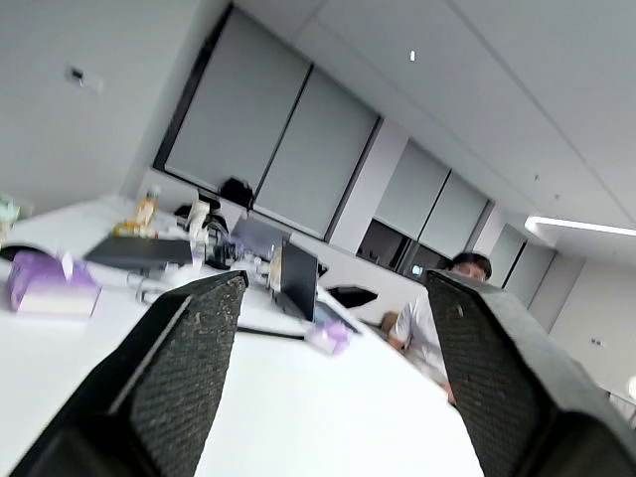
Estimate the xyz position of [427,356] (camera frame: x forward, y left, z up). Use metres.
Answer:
(1.426, -0.469, -0.460)

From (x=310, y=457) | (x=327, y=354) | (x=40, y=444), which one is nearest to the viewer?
(x=40, y=444)

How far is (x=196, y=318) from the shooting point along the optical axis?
0.227ft

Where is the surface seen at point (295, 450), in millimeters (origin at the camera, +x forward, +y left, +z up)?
(422, 46, -268)

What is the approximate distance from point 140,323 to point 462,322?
73 millimetres

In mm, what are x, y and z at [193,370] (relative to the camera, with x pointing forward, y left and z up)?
(68, 30, -25)

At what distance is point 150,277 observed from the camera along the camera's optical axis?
79.3 centimetres

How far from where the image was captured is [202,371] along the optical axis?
0.072 m

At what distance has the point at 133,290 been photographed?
2.235 ft

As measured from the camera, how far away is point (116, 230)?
101.5 cm

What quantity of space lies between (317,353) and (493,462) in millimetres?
763

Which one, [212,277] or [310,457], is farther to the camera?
[310,457]

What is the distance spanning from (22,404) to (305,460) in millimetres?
329

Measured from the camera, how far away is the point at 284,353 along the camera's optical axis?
27.93 inches

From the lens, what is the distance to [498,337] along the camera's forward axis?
0.200 feet

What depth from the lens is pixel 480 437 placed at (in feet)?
0.224

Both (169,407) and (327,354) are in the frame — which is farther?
(327,354)

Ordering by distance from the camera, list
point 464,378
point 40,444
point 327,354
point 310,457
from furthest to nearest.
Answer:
point 327,354 > point 310,457 > point 464,378 > point 40,444

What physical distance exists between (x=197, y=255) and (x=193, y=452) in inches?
38.74

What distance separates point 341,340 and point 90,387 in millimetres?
808

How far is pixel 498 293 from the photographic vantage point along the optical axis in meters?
0.071

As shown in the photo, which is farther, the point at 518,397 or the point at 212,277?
the point at 212,277

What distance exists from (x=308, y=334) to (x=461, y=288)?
78.8 centimetres
